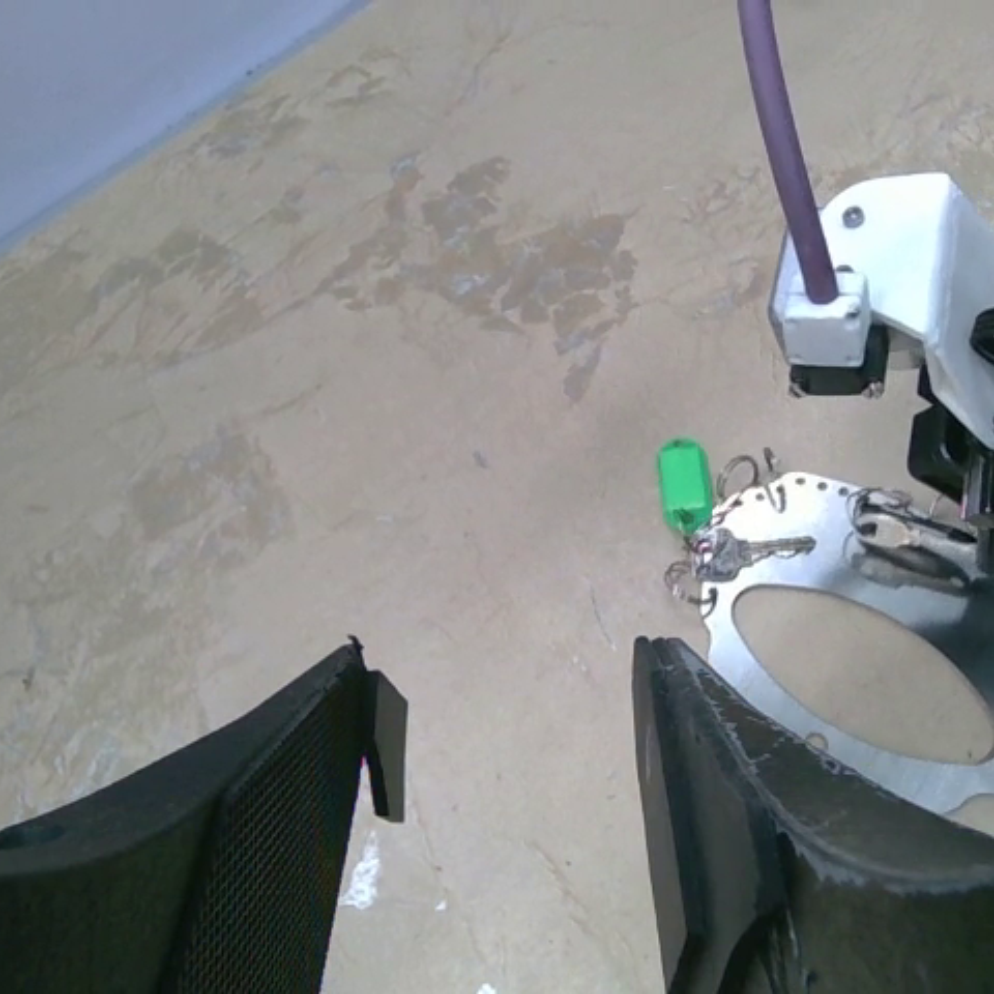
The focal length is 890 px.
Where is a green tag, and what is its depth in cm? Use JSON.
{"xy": [684, 466], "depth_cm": 39.4}
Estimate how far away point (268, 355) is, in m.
0.482
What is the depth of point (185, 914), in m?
0.066
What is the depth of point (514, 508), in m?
0.418
